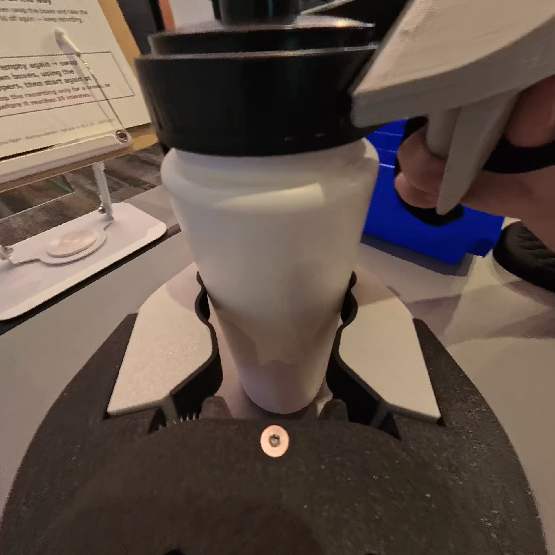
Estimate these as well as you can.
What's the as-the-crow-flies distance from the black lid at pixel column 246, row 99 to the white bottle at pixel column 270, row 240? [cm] The distance is about 3.1 cm.
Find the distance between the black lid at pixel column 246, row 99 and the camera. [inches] Somewhere near 1.8 in.
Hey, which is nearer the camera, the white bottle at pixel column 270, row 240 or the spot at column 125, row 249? The white bottle at pixel column 270, row 240 is the nearer one.
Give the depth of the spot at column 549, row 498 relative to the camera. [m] Looks like 0.149 m.
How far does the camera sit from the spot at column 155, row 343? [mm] Around 76 mm.
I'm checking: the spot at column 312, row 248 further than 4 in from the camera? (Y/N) N
